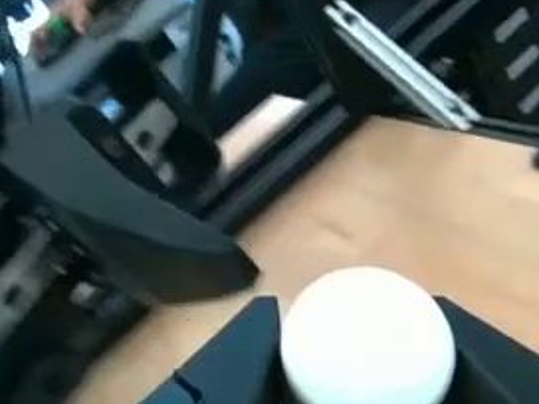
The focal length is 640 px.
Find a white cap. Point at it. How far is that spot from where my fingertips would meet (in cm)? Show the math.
Where the fingertips would meet: at (350, 320), depth: about 11.0 cm
White cap: at (367, 333), depth: about 8.7 cm
Ahead = object depth - fingertip depth = 8.7 - 11.0 = -2.3 cm
Right of the fingertips: about 0.0 cm
Down from the fingertips: about -0.2 cm
Straight-line distance = sqrt(ahead^2 + right^2 + down^2) = sqrt((-2.3)^2 + 0.0^2 + (-0.2)^2) = 2.3 cm
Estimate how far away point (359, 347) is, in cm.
8.6
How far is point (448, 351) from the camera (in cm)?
8.5
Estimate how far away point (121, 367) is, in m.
0.478
